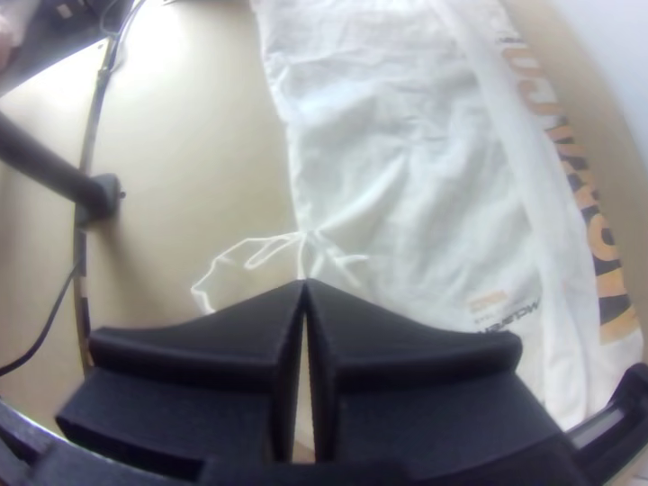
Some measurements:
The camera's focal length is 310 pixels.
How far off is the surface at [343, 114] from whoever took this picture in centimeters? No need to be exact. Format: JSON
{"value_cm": 25}

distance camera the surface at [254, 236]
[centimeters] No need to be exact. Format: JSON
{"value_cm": 23}

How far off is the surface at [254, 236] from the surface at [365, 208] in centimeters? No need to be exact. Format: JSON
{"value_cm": 9}

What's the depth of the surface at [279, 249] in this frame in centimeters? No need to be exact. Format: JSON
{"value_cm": 23}

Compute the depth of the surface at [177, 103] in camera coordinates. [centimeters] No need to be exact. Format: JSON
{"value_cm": 25}

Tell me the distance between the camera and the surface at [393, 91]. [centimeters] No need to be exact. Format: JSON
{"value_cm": 26}

